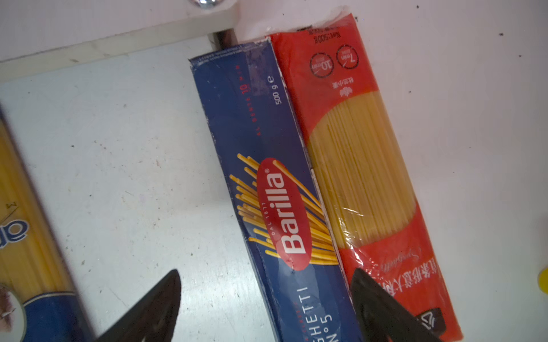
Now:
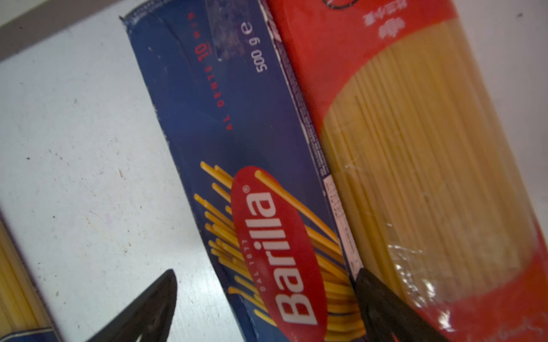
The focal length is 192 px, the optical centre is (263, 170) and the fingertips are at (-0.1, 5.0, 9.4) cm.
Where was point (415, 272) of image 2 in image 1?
[358, 226]
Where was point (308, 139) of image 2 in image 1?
[302, 145]
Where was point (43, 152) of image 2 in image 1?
[88, 142]
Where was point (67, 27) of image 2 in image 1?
[127, 53]
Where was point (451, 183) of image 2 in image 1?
[375, 177]
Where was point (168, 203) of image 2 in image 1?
[194, 187]
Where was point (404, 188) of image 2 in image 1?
[351, 177]
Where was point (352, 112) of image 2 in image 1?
[325, 133]
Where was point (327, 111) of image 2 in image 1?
[311, 131]
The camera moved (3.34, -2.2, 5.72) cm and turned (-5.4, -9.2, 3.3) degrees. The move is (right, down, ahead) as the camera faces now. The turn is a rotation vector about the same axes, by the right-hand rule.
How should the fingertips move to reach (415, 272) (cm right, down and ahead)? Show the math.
In image 1: (358, 226)
Lens distortion: small
Without the rotation = (358, 226) rotated by (5.4, 9.2, -3.3) degrees = (400, 205)
Parallax in y = 205 - 272 = -67 px
Pixels from centre = 205 - 170 = 35 px
Depth = (focal length * move down - pixels from centre * move ahead) / parallax = (192 * (-2.2) - 35 * 5.72) / (-67) = (-422.4 - 200.2) / (-67) = -622.6 / (-67) = 9.3 cm
Right of the camera ~ 7.4 cm
Down from the camera ~ 4.7 cm
Offset = (right, down, depth) - fingertips = (7.4, 4.7, 9.3) - (-0.1, 5.0, 9.4) = (7.5, -0.3, -0.1) cm
Would the fingertips close on that exact spot? no
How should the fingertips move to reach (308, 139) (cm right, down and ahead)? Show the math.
In image 1: (302, 145)
Lens distortion: small
Without the rotation = (302, 145) rotated by (5.4, 9.2, -3.3) degrees = (334, 121)
Parallax in x = 334 - 308 = 26 px
Pixels from centre = 334 - 263 = 71 px
Depth = (focal length * move right - pixels from centre * move ahead) / parallax = (192 * 3.34 - 71 * 5.72) / 26 = (641.28 - 406.12) / 26 = 235.16 / 26 = 9.0 cm
Right of the camera = (x - centre x) * depth / focal length = (308 - 263) * 9.0 / 192 = 2.1 cm
Down from the camera = (y - centre y) * depth / focal length = (139 - 170) * 9.0 / 192 = -1.5 cm
Offset = (right, down, depth) - fingertips = (2.1, -1.5, 9.0) - (-0.1, 5.0, 9.4) = (2.2, -6.5, -0.4) cm
Would the fingertips close on that exact spot? no
